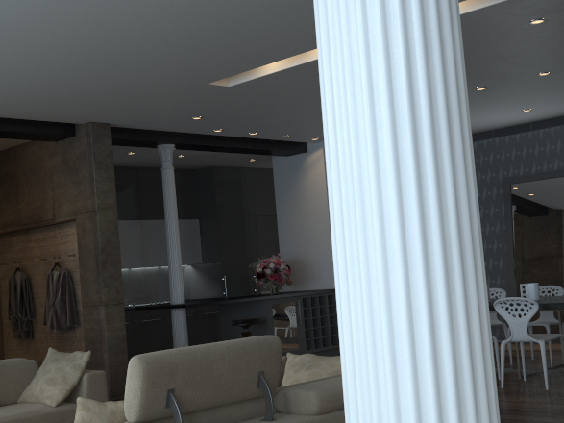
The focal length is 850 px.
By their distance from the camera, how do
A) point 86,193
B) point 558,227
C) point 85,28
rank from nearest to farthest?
1. point 85,28
2. point 86,193
3. point 558,227

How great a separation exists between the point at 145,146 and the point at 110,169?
126 cm

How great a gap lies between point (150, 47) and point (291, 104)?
288 cm

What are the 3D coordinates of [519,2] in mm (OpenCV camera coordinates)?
(1687, -1485, 6195)

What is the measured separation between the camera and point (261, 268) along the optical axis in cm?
1137

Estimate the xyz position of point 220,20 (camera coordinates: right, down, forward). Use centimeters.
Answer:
(-43, -133, 598)

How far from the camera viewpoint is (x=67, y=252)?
31.6 ft

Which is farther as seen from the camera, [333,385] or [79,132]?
[79,132]

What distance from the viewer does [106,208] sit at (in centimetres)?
916

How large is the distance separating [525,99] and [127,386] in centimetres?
791

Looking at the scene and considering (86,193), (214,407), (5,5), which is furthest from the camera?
(86,193)

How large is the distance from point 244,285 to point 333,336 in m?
2.31

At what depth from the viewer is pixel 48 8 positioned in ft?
17.7

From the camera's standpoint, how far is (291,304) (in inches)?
442

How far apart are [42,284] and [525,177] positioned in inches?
259

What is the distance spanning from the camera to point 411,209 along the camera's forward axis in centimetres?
92

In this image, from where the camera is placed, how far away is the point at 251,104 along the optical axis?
29.4ft

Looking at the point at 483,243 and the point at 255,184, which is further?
the point at 255,184

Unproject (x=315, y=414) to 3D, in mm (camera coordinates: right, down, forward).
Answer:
(144, 872, 3636)

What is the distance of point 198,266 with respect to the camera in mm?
13756

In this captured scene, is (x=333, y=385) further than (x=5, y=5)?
No

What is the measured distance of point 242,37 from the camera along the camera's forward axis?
21.2 ft

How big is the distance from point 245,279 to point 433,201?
12887mm
